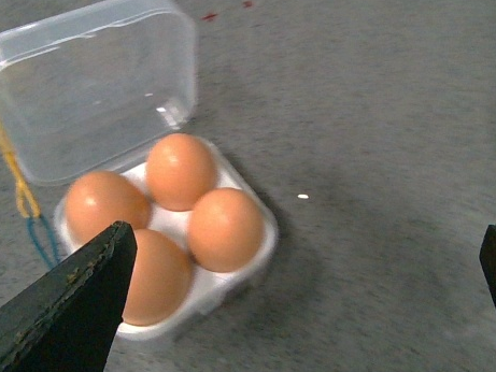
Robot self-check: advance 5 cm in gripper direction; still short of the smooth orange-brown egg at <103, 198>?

yes

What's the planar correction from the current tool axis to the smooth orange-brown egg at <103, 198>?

Move the gripper 9.0 cm to the left and 6.4 cm down.

